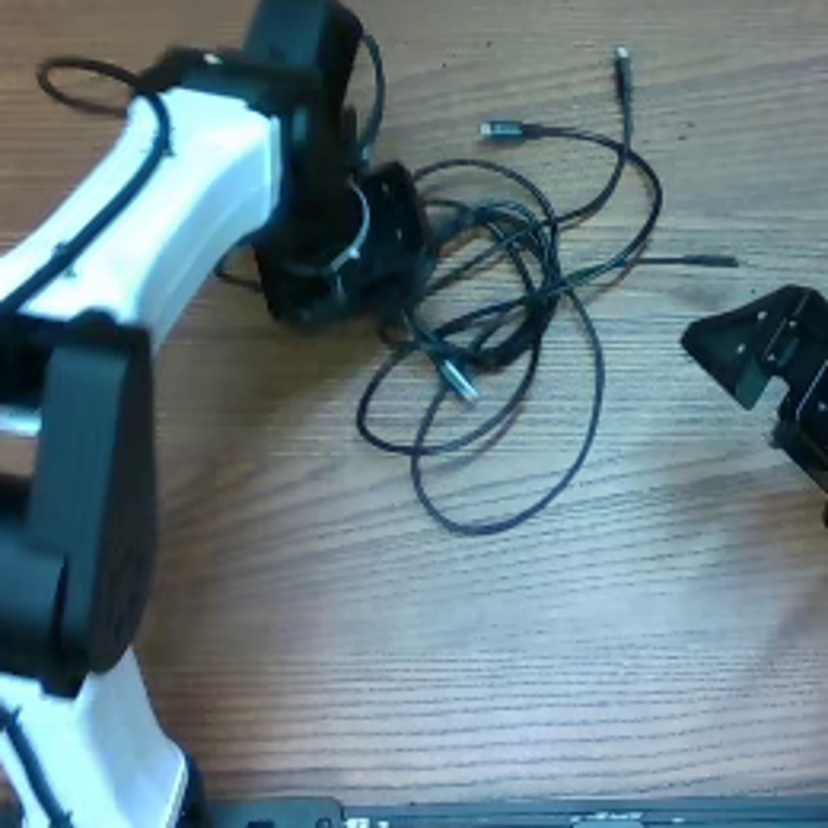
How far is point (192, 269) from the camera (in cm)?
58.3
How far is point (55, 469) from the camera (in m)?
0.47
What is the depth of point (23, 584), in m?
0.48
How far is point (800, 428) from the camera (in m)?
0.71
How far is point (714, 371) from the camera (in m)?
0.75
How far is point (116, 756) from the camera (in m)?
0.60
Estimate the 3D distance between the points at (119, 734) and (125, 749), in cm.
1.7
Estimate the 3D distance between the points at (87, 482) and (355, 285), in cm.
34.5
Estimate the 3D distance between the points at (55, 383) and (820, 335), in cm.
39.4
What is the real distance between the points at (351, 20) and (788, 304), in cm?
27.0
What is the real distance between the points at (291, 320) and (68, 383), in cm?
35.0
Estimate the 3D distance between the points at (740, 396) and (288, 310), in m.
0.26
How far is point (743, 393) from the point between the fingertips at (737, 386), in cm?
9.9
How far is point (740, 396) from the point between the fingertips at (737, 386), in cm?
10.0
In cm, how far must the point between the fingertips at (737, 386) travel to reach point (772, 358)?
10.0
